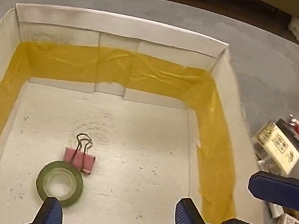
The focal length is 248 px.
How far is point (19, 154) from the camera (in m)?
0.263
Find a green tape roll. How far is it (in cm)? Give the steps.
Location: (60, 183)
Endpoints: (37, 175), (82, 189)
Size in pixels = √((82 - 37)² + (189 - 175)²) = 47 px
Actual size ≈ 4.8 cm
Distance = focal length × actual size / size in pixels = 248 × 4.8 / 47 = 25.3 cm
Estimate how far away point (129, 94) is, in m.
0.307
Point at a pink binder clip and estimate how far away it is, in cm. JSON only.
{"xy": [81, 157], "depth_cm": 25.9}
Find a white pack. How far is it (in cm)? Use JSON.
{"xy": [279, 145], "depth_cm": 29.4}
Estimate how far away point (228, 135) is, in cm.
20.8
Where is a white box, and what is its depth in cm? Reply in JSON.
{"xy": [118, 35], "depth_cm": 22.7}
